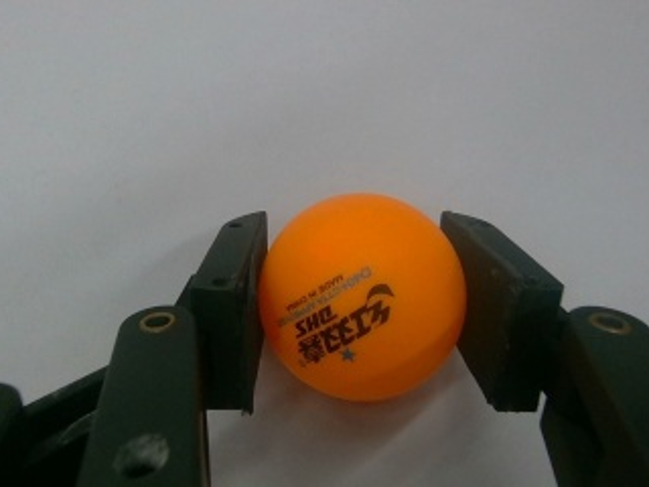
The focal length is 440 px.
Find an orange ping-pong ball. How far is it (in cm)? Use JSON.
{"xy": [362, 297], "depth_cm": 6.0}
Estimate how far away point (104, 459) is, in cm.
4.6
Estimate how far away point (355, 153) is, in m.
0.133
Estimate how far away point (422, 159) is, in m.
0.132
